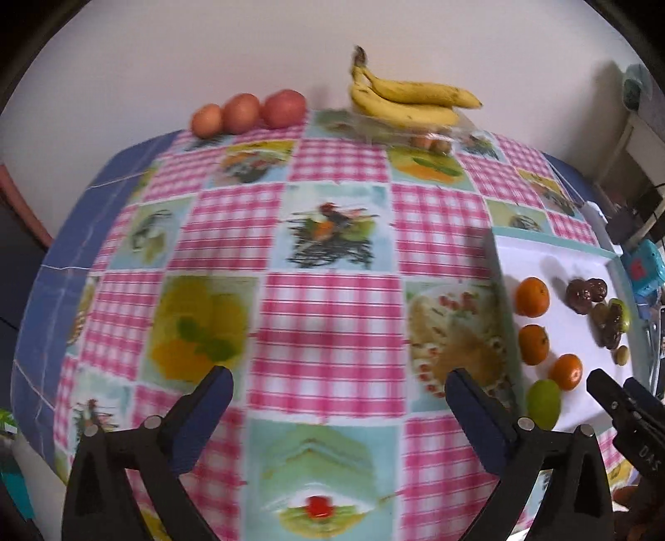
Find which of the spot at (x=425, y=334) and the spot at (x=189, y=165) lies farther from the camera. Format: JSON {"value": "spot at (x=189, y=165)"}
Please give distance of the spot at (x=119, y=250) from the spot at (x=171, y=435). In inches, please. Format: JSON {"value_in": 12.8}
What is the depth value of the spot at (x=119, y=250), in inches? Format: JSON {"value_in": 9.8}
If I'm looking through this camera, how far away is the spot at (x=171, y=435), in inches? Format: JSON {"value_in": 2.2}
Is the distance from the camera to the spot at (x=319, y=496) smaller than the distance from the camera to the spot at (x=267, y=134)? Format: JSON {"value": true}
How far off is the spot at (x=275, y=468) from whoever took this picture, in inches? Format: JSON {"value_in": 5.9}
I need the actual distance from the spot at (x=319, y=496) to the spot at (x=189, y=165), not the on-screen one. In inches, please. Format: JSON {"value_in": 17.6}
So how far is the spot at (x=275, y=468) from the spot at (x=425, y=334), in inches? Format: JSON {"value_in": 6.2}
